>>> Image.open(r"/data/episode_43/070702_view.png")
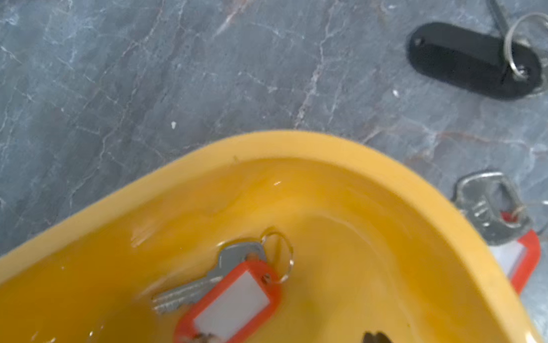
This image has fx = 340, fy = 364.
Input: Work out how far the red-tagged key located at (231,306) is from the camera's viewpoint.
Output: 5.2 inches.
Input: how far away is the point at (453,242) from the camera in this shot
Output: 2.6 inches.
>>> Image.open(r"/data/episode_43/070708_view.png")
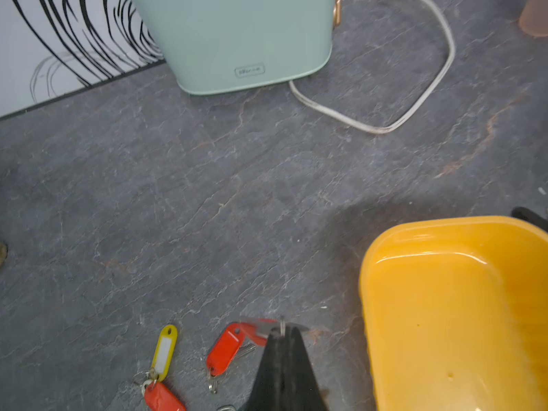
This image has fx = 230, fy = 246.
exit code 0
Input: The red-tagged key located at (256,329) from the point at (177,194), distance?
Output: 7.3 inches.
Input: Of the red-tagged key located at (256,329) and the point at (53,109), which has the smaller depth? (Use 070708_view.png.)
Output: The red-tagged key located at (256,329).
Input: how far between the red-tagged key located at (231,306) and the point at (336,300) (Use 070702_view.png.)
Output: 1.6 inches.
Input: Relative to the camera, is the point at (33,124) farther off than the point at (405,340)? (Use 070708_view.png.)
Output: Yes.
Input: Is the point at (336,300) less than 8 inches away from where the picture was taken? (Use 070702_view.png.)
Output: Yes.
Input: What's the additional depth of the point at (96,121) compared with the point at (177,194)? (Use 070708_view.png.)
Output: 2.4 inches.
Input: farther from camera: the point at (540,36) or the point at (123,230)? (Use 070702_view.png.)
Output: The point at (540,36).
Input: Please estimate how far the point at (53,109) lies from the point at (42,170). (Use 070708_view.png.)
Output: 4.2 inches.
